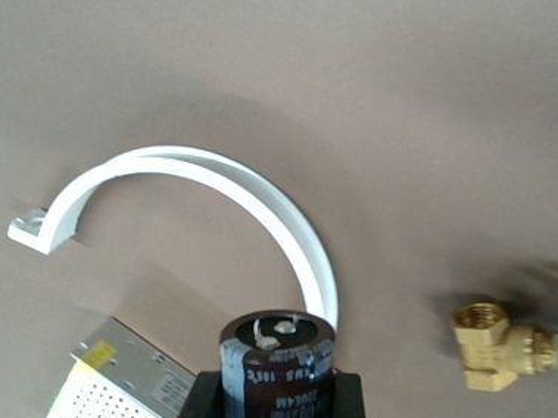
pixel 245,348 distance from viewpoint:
0.143 m.
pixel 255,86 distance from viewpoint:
0.265 m.
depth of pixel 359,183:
0.266 m.
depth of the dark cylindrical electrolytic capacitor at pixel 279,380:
0.138 m.
